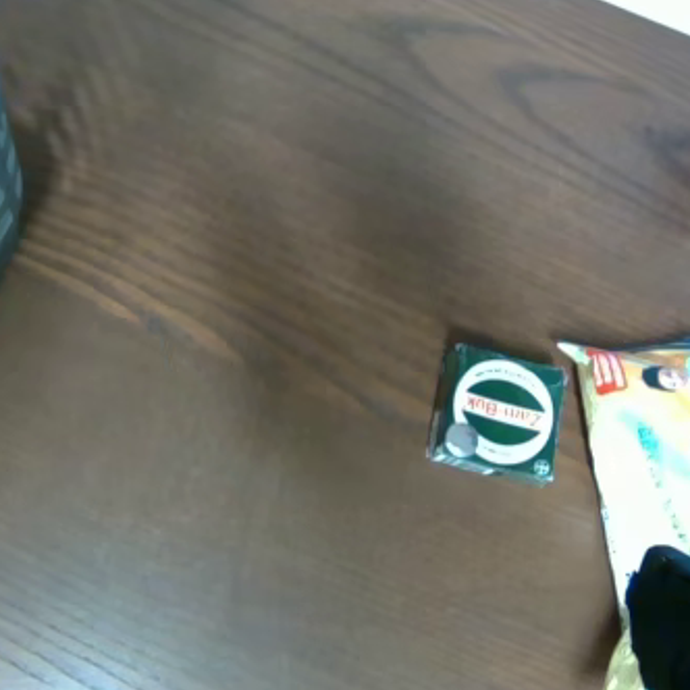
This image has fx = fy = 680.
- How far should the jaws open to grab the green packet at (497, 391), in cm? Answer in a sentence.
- For the green packet at (497, 391), the width is 6.5 cm.
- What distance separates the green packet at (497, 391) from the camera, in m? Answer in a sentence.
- The depth of the green packet at (497, 391) is 0.359 m.
